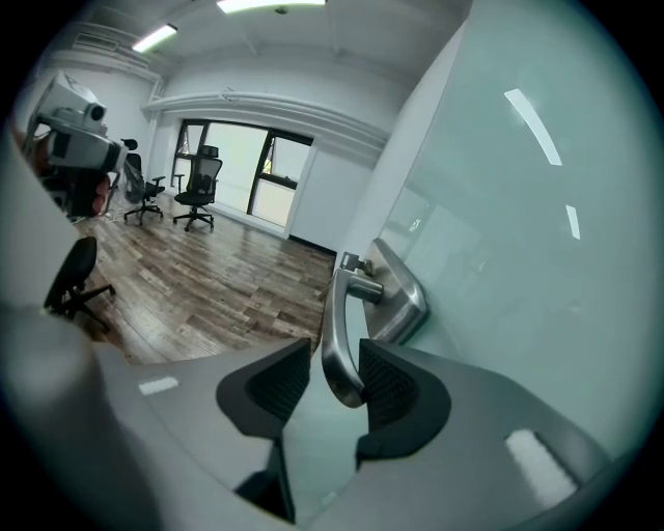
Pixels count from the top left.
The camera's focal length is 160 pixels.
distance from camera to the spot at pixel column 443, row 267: 117 mm
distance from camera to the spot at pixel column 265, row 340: 986 mm
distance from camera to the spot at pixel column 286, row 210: 2592 mm
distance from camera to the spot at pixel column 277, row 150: 2226 mm
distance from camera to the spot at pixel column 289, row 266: 1953 mm
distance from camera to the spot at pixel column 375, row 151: 1951 mm
